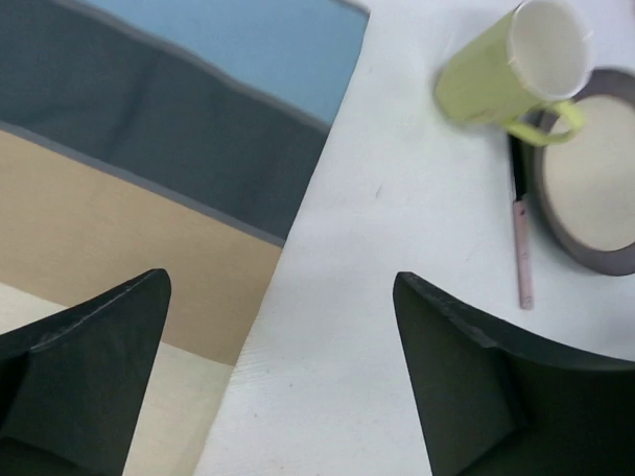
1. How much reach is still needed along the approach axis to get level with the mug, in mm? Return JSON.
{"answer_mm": 227}
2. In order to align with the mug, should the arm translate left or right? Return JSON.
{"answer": "right"}
